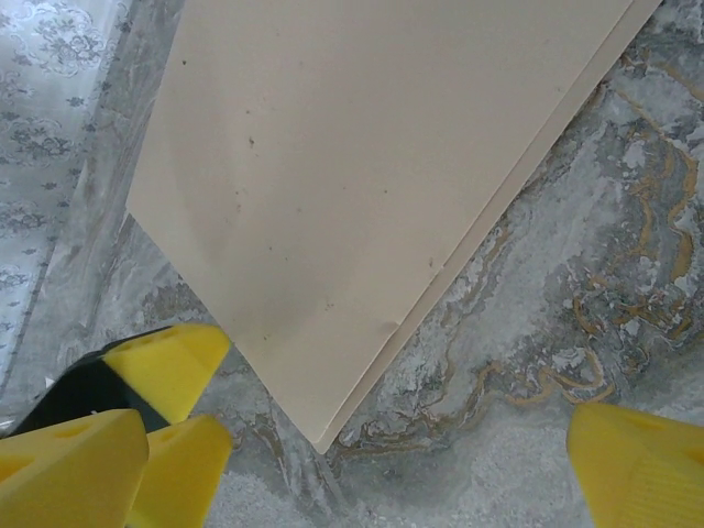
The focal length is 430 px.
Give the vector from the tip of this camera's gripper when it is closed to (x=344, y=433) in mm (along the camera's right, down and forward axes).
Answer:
(-6, 53, 130)

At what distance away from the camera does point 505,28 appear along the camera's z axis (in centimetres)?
16.2

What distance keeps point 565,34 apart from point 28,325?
73.3cm

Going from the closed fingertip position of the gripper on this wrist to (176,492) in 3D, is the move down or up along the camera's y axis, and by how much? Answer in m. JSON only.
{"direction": "down", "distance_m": 0.033}

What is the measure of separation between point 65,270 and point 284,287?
387 millimetres

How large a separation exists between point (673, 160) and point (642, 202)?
1.5 centimetres

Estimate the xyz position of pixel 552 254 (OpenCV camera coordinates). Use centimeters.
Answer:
(7.2, -0.4, 15.5)

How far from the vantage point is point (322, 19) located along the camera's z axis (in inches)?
8.63

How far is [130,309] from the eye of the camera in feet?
1.27

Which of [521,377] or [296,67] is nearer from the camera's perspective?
[521,377]

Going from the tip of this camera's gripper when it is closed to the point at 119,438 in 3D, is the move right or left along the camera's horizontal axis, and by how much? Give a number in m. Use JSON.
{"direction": "left", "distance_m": 0.047}

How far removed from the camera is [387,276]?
20.2cm

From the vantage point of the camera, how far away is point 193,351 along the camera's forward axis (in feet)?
0.76

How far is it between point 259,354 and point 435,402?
0.385 ft

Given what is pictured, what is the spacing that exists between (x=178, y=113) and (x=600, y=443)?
0.30 metres

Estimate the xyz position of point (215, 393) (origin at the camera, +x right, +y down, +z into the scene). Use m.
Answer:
(-0.098, 0.091, 0.302)

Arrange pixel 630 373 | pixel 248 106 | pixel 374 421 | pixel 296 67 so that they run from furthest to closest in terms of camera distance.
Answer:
pixel 248 106
pixel 296 67
pixel 374 421
pixel 630 373

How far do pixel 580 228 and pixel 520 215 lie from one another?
0.070 ft

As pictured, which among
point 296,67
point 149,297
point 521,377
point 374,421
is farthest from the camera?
point 149,297

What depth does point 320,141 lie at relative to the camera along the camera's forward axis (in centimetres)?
22.5

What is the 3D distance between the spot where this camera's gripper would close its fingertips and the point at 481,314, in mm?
96

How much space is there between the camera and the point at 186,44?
278mm

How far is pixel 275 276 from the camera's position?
0.824 feet

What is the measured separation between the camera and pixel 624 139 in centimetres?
13.9

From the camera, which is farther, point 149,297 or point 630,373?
point 149,297

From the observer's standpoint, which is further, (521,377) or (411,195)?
(411,195)

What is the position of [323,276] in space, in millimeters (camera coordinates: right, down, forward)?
(-16, 6, 228)
